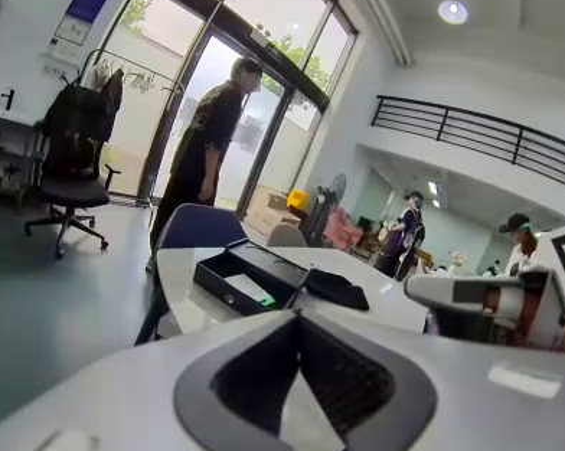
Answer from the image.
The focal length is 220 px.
measured depth of the container located at (247, 277)	1.9 feet
Euclidean distance the spot at pixel (273, 208) to the container located at (247, 277)	8.8 feet
the spot at pixel (273, 208)-to-spot at pixel (451, 242) depth gap	5.4 feet
the spot at pixel (410, 88) depth estimate	11.8 feet
lens-to-spot at pixel (398, 170) distance	16.5 feet
viewer distance to the spot at pixel (482, 157)	8.8 feet
